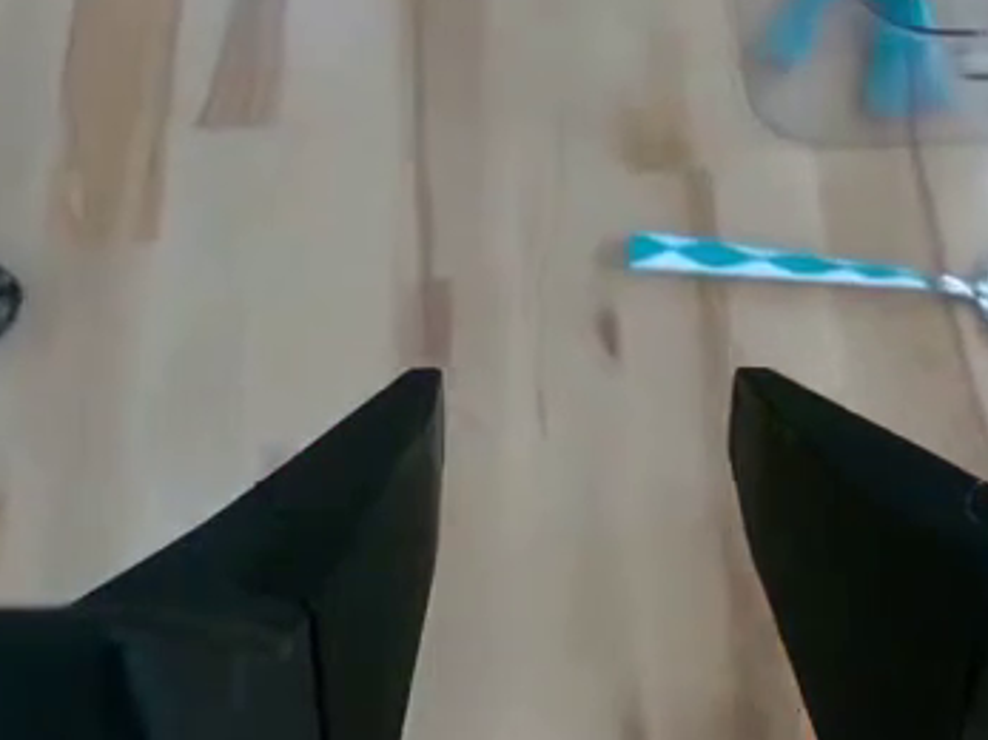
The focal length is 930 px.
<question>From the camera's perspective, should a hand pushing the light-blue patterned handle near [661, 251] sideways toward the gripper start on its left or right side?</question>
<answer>right</answer>
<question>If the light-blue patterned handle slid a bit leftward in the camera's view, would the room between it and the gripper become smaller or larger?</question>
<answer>smaller</answer>
